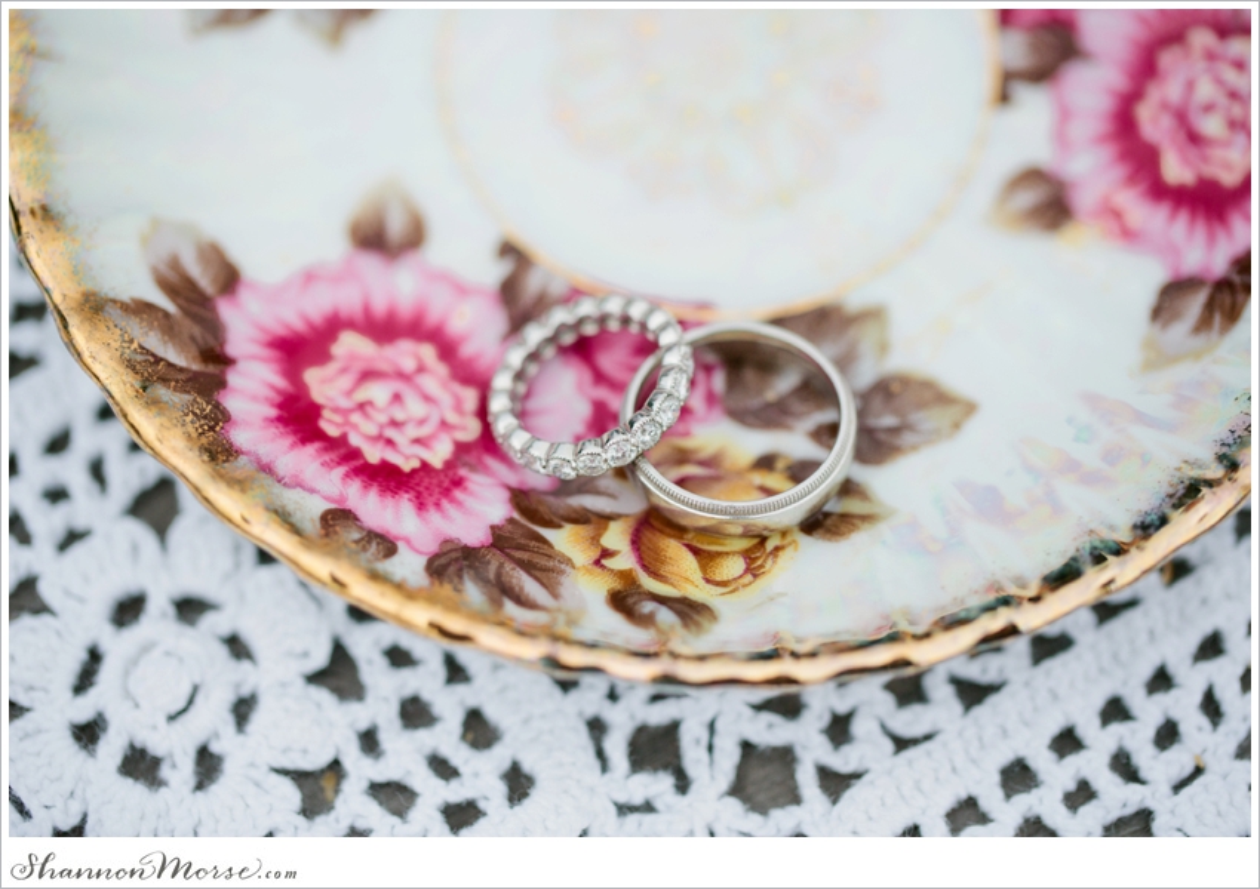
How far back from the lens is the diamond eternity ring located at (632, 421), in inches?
Around 4.9 in.
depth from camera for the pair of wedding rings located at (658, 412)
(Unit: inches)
Close to 4.9 in.
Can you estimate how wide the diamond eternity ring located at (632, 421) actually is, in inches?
Maybe 0.8 in.
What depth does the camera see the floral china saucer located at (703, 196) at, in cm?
About 14.1 cm.
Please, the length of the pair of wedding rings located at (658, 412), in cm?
I'd guess 3.5 cm.
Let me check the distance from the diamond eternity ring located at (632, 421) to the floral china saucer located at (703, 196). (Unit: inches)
approx 1.3 in
